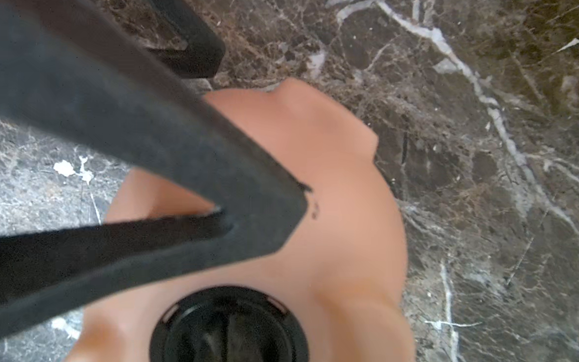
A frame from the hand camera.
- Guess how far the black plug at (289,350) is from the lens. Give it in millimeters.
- 92 mm
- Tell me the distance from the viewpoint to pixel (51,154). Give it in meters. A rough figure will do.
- 0.16 m
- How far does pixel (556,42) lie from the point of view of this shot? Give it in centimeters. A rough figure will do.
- 22 cm
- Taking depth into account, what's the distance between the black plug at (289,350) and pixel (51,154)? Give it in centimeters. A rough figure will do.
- 15 cm
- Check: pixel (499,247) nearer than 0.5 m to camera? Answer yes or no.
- Yes
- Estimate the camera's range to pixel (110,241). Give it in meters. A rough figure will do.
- 0.06 m
